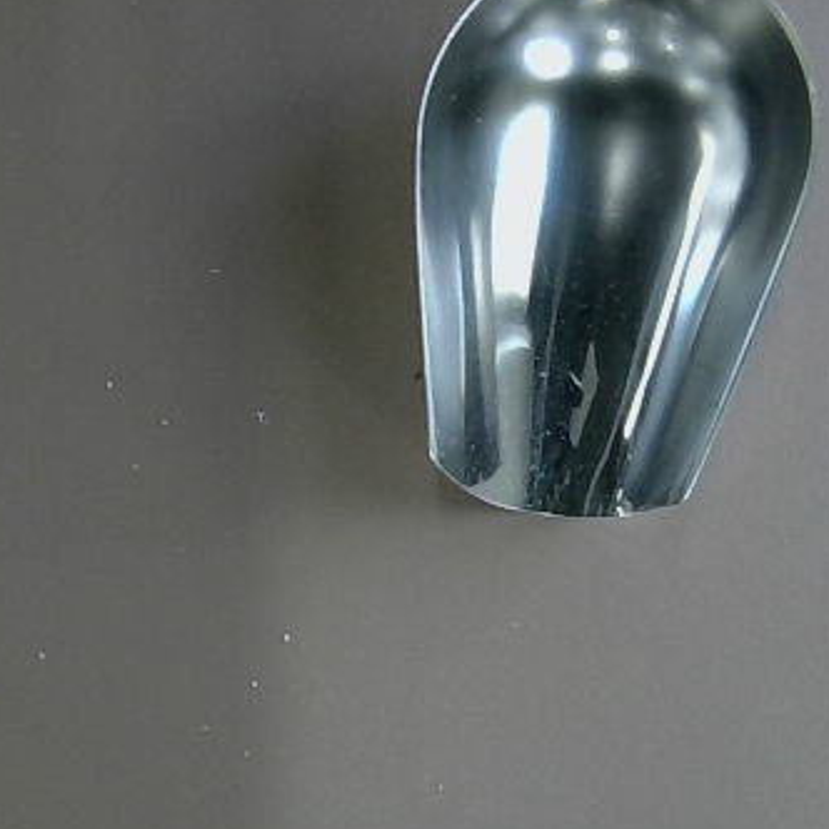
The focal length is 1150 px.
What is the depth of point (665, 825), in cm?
32.8
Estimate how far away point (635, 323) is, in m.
0.298
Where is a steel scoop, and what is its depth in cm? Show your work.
Location: (615, 220)
Edges: (415, 181), (805, 181)
Size in the image = 805 - 415 = 390 px
True size ≈ 9.5 cm
Depth = focal length * true size / size in the image = 1150 * 9.5 / 390 = 28.0 cm
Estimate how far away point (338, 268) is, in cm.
32.2
